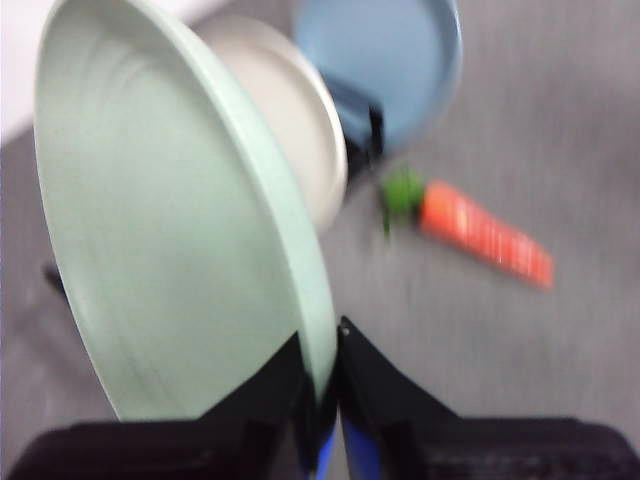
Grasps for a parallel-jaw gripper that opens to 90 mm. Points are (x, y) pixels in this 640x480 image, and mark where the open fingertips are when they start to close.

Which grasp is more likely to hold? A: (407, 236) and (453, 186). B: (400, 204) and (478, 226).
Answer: A

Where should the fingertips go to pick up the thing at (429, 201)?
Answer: [[422, 243], [455, 189]]

